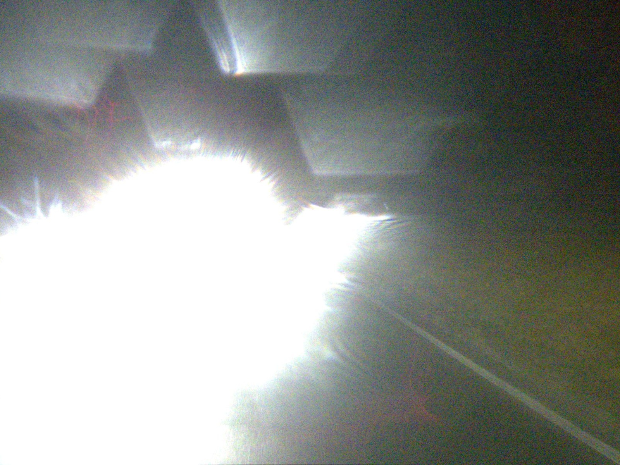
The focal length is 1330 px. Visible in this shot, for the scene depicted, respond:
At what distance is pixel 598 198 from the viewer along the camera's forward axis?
26.6m

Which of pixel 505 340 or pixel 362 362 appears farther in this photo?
pixel 505 340

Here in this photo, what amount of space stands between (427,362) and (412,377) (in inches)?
46.4

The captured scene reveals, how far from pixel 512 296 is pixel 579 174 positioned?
9.17m

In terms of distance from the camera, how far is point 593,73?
105 feet

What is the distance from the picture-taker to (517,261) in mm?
26190

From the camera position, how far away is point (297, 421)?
33.1 ft

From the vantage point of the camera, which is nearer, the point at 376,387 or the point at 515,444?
the point at 515,444

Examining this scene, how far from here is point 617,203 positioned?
83.8 feet

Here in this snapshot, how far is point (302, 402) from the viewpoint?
11.2 meters

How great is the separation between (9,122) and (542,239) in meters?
39.5

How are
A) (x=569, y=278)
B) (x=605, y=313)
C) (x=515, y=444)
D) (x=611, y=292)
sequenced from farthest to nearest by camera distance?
(x=569, y=278) > (x=611, y=292) > (x=605, y=313) > (x=515, y=444)

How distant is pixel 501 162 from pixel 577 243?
1440 centimetres

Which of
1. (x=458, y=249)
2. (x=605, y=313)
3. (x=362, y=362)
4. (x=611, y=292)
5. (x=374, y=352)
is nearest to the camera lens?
(x=362, y=362)

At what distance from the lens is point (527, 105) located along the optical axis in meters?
36.2

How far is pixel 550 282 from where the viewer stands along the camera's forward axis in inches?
862

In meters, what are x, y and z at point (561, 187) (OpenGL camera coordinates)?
(6.01, 1.07, -31.76)

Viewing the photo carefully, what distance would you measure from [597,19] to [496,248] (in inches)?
448

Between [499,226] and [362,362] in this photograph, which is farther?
[499,226]

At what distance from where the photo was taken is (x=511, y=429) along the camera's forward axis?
32.5 ft

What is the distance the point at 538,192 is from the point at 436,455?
1047 inches

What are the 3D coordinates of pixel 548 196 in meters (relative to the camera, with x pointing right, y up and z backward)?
(5.77, 0.87, -32.09)

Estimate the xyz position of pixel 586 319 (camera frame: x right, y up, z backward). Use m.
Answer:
(3.65, -1.14, -17.54)
